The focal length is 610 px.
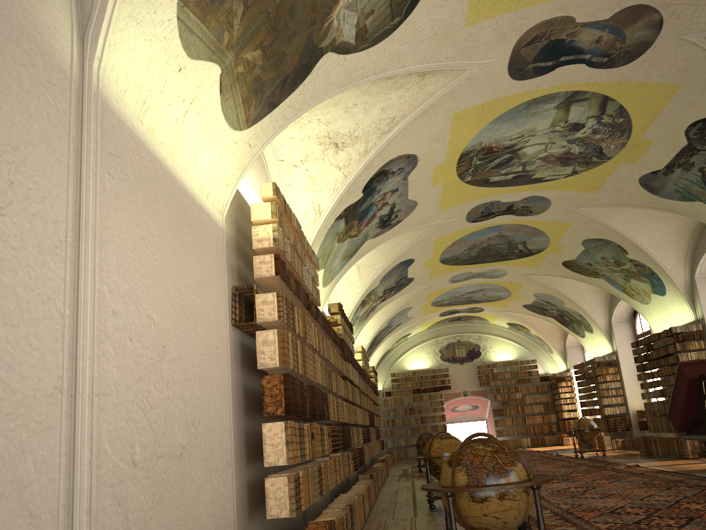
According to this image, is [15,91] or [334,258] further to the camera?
[334,258]

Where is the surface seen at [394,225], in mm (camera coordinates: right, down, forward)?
(1060, -1340, 15791)

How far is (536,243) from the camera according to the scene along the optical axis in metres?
21.1

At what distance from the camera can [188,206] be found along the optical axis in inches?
239

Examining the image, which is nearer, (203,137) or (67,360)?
(67,360)

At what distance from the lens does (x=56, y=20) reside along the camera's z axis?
404 cm

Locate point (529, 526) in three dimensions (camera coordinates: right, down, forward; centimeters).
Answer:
(179, 253, 619)

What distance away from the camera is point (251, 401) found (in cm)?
808

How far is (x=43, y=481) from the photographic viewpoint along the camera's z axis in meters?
3.34

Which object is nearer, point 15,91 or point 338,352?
point 15,91

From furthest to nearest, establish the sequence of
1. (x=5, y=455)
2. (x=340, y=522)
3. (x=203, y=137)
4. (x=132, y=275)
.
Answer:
(x=340, y=522) > (x=203, y=137) > (x=132, y=275) > (x=5, y=455)

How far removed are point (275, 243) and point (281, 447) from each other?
8.14 ft

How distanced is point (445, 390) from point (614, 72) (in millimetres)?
26314

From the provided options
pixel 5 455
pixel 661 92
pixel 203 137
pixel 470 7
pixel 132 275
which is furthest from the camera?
pixel 661 92

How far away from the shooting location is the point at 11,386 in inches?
124

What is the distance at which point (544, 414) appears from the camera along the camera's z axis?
35142 mm

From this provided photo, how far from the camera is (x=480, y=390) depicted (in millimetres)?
35752

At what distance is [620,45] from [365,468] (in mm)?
20261

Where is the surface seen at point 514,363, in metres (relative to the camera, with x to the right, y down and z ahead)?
(9.30, 4.95, 35.14)

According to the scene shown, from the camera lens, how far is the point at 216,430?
617 cm

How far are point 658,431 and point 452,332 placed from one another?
55.7ft

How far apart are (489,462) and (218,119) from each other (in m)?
4.40

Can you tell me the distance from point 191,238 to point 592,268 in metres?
18.9
